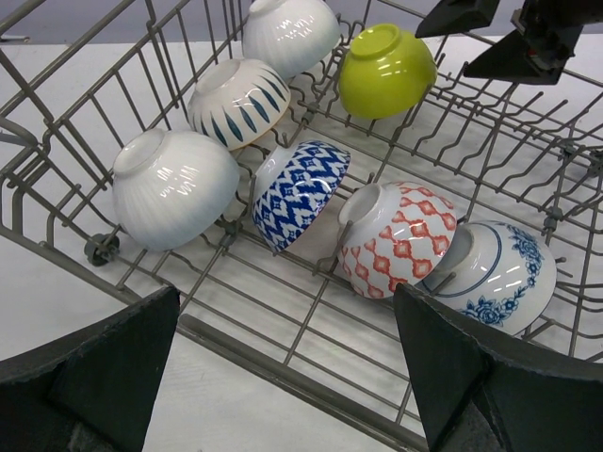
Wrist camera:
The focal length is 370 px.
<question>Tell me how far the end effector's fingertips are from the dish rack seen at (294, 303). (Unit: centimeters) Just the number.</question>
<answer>22.3</answer>
